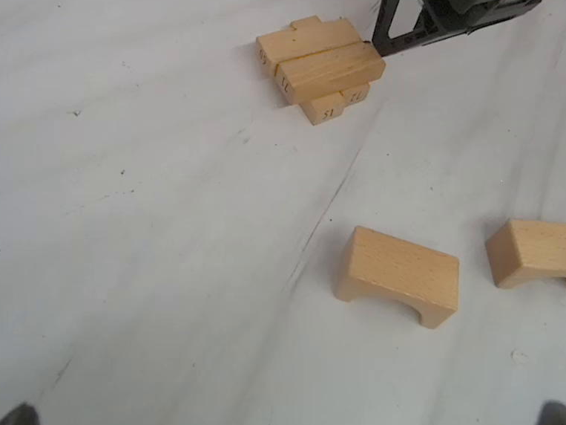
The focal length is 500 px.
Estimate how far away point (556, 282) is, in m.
0.312
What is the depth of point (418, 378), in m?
0.265
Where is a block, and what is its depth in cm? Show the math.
Pixel: (394, 268)
Edges: (342, 260), (458, 297)
Span in pixels = √((458 - 342)² + (297 - 260)²) = 122 px
Physical span ≈ 6.3 cm
Depth = focal length · physical span / span in pixels = 500 · 6.3 / 122 = 25.8 cm
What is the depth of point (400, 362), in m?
0.268
